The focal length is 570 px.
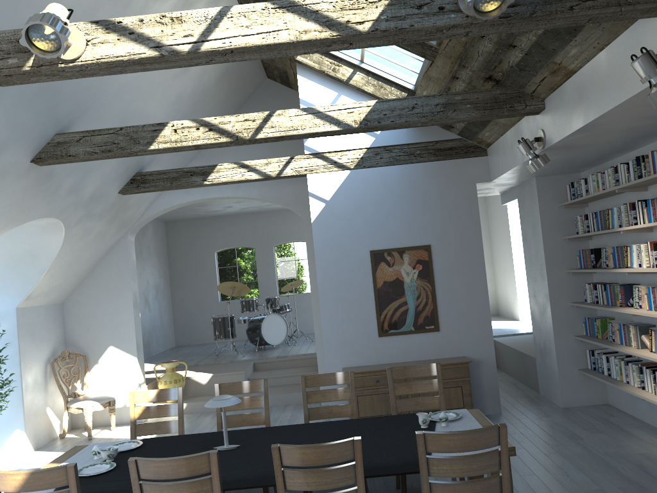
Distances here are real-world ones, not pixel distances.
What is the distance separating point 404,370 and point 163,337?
8.81 metres

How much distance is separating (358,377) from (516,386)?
9.44 ft

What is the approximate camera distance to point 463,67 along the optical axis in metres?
5.06

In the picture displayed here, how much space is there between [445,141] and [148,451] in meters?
4.84

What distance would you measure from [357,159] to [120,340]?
14.1ft

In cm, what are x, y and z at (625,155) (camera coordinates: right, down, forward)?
(302, -92, 580)

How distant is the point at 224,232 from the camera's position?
529 inches

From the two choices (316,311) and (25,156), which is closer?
(25,156)

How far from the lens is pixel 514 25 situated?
309 cm

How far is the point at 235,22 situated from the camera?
303 cm

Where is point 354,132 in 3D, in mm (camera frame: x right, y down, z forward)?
(234, -1025, 5120)

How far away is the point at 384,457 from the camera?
3.37 metres

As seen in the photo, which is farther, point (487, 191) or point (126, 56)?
point (487, 191)

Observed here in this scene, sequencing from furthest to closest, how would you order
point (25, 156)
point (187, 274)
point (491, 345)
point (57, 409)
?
point (187, 274) > point (57, 409) > point (491, 345) > point (25, 156)

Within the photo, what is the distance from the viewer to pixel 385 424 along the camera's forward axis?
4.07 metres

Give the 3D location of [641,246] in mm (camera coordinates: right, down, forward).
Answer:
(2910, -3, 5283)

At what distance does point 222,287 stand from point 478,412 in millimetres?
7397

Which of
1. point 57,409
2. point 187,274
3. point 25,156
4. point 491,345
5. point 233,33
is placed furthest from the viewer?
point 187,274

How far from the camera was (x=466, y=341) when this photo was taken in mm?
6821

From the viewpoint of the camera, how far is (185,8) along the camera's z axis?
17.3 feet

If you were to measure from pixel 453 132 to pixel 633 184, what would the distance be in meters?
2.31

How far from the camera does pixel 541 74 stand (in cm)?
455

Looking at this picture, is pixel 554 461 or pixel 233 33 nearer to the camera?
pixel 233 33
